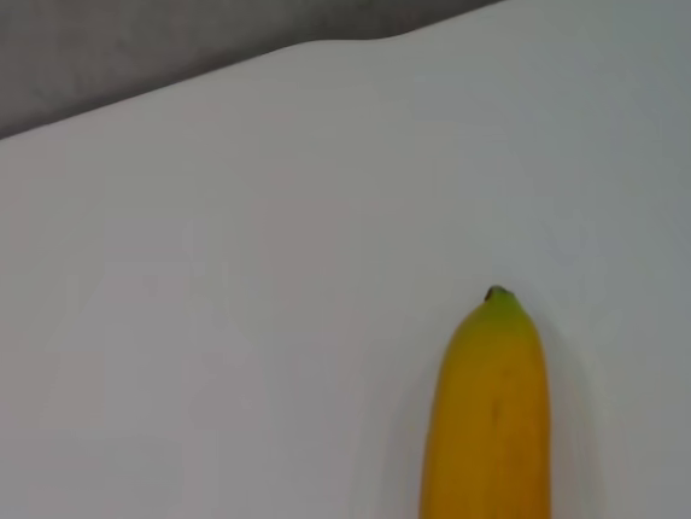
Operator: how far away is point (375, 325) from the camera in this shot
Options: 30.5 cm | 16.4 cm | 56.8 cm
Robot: 30.5 cm
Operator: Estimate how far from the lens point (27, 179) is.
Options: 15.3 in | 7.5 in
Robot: 15.3 in
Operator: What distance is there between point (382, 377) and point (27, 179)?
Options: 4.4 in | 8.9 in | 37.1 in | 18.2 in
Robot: 8.9 in
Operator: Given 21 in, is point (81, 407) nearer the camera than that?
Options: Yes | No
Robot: Yes
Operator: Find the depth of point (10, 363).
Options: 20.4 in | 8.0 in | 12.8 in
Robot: 12.8 in
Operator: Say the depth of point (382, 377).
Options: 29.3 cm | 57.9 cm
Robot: 29.3 cm
